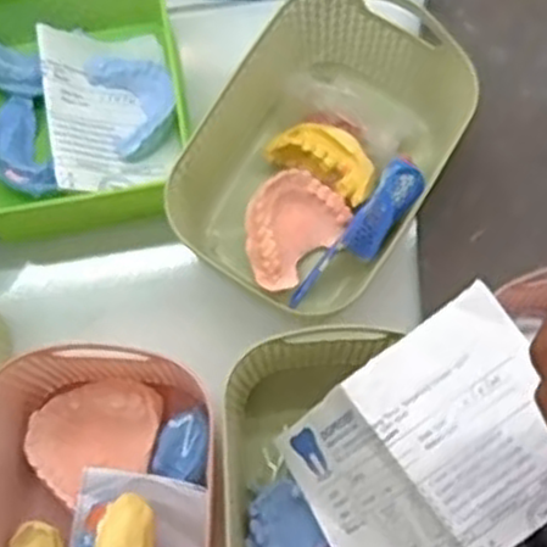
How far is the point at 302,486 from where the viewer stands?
1.547 ft

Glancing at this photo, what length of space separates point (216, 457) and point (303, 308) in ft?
0.361

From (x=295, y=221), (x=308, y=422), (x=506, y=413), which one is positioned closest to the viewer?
(x=506, y=413)

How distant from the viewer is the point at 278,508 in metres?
0.477

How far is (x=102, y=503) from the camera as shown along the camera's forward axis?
464 mm

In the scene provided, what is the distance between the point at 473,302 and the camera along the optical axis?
0.430 m

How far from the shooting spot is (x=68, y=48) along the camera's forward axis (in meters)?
0.518

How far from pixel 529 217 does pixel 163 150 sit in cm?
21.9

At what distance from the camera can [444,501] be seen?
0.409 meters

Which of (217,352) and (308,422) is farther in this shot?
(217,352)

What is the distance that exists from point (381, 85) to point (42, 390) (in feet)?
0.880

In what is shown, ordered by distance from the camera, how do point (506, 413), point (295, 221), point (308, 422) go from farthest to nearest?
point (295, 221) > point (308, 422) > point (506, 413)

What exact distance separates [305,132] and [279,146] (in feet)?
0.056

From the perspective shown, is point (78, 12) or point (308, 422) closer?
point (308, 422)

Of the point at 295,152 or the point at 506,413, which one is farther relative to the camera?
the point at 295,152

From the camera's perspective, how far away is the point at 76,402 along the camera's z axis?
48.0 centimetres

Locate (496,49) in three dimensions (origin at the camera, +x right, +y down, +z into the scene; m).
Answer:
(0.139, -0.139, 0.549)

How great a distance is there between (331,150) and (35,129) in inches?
7.15

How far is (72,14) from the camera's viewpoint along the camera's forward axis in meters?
0.526

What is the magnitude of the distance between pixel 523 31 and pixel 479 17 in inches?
1.11

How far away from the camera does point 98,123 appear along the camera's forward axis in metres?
0.511

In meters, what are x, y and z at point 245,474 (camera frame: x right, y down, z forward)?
(-0.016, 0.113, 0.495)

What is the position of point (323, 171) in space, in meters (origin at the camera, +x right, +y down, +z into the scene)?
(0.029, -0.059, 0.508)
